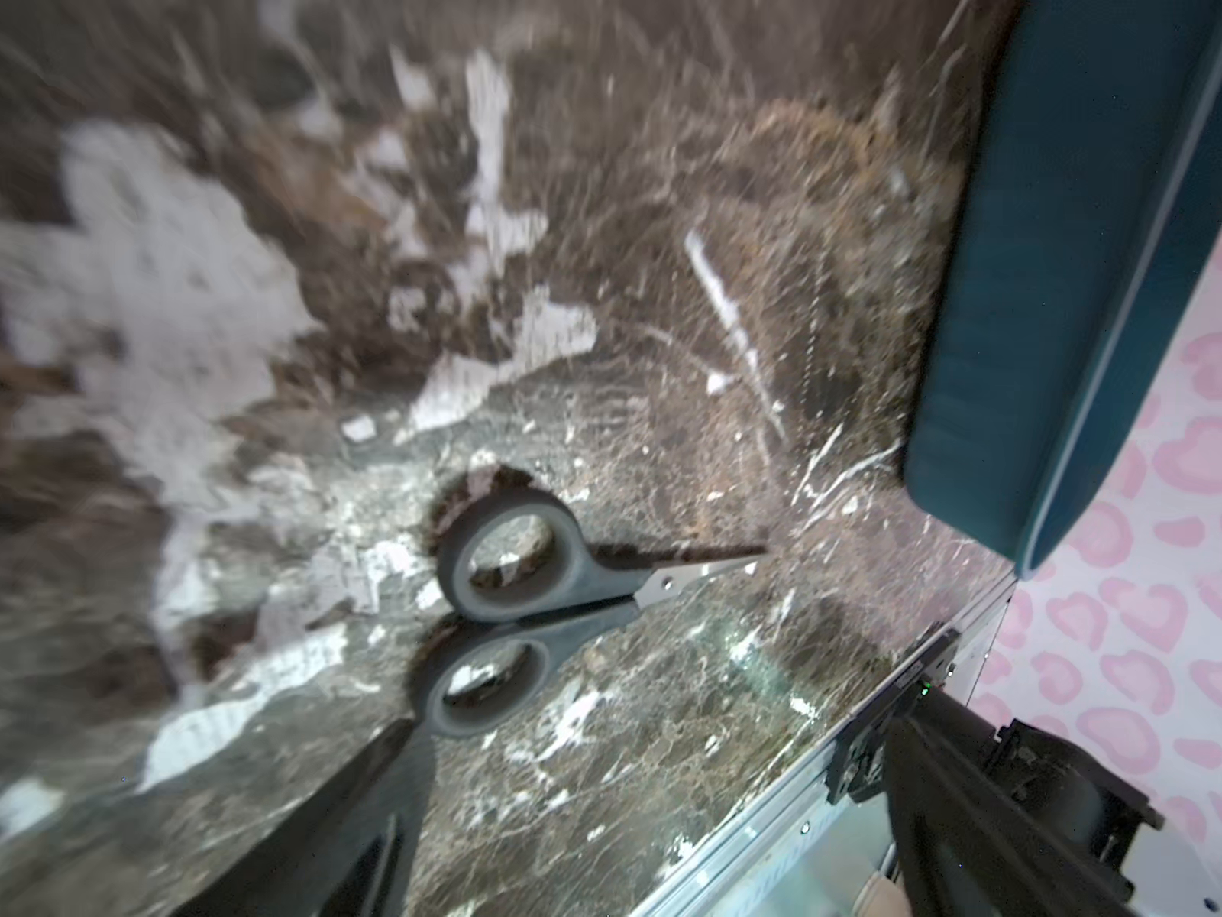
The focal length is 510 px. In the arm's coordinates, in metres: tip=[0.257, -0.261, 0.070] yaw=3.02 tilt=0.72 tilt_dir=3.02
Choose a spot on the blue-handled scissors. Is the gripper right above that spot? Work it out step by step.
Blue-handled scissors: pixel (542, 616)
Going straight down, the gripper lands at: (521, 596)
Gap right in the image ≈ 0.006 m
Gap up in the image ≈ -0.011 m
Image right, in the arm's axes = (cos(yaw), sin(yaw)) = (cos(3.02), sin(3.02)) = (-0.993, 0.121)
Image up, in the arm's axes = (-sin(yaw), cos(yaw)) = (-0.121, -0.993)
Move = gap right × image right + gap up × image up = 0.006 × (-0.993, 0.121) + (-0.011) × (-0.121, -0.993) = (-0.005, 0.012) m
Target = tip + move = (0.257, -0.261) + (-0.005, 0.012) = (0.252, -0.249) m
Distance to move = √((-0.005)² + 0.012²) = 0.013 m
Lined up (within 0.02 m)? 0.013 < 0.02, so yes
